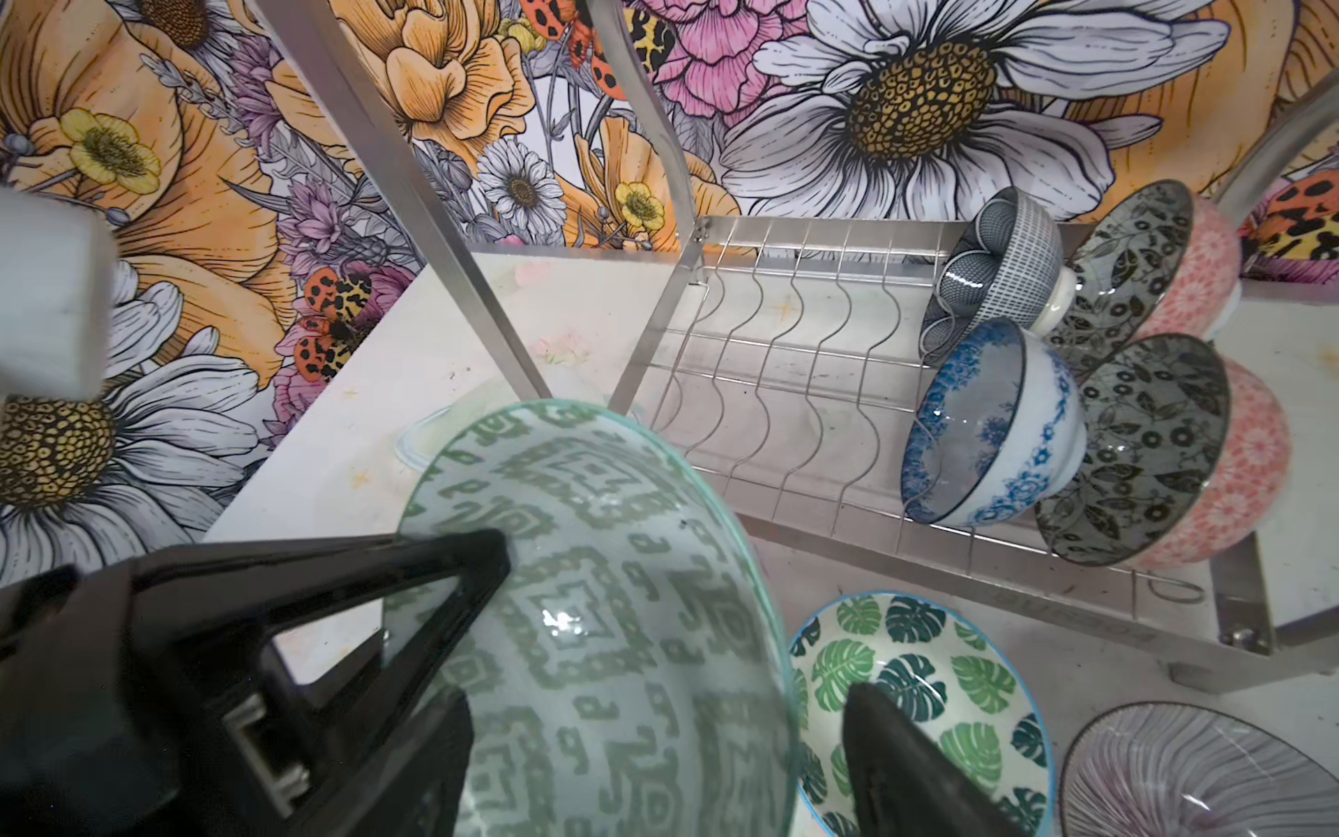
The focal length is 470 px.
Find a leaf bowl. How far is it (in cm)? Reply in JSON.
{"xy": [1178, 480], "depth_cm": 25.5}
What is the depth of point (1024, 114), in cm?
35.8
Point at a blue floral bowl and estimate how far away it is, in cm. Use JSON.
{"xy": [1025, 455], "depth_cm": 22.0}
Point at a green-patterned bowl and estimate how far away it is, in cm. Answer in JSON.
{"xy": [890, 640], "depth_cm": 27.9}
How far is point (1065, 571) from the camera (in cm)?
29.6
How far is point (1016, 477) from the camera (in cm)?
22.5
